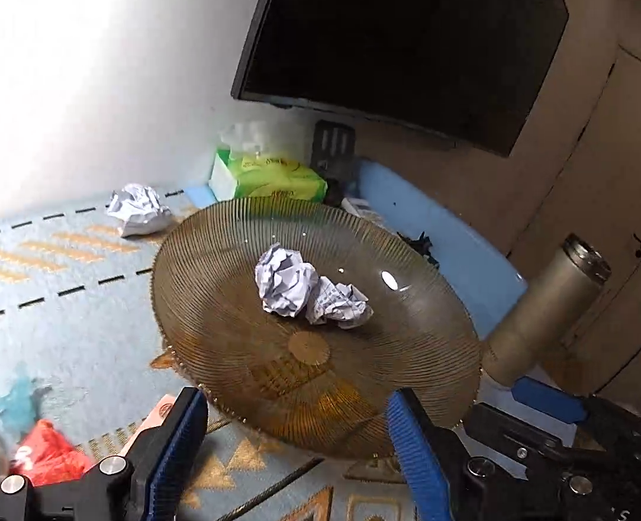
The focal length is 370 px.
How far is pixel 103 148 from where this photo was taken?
0.35 m

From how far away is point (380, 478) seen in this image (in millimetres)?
236

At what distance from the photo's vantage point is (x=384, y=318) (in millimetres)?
361

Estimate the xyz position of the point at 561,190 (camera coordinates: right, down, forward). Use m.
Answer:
(1.547, -0.486, 1.942)

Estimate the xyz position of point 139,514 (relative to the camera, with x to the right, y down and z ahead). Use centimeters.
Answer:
(-3.6, 5.0, 5.3)

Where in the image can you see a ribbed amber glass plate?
(239, 350)

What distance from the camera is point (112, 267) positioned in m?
0.31

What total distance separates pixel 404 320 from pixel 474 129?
55.4cm

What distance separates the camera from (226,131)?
1.388 ft

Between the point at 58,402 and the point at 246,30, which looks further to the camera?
the point at 246,30

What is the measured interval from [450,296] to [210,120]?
0.35 metres

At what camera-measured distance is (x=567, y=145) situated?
5.904 ft

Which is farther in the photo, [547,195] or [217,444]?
[547,195]

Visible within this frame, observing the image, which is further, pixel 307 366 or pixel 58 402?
pixel 307 366

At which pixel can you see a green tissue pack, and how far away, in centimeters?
(266, 177), 43.6 centimeters

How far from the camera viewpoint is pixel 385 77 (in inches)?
16.70

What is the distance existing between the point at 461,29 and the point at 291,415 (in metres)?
0.57

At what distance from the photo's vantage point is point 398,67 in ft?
1.40

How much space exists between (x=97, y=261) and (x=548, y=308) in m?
0.45

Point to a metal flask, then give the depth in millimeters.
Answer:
[547, 314], 317 millimeters
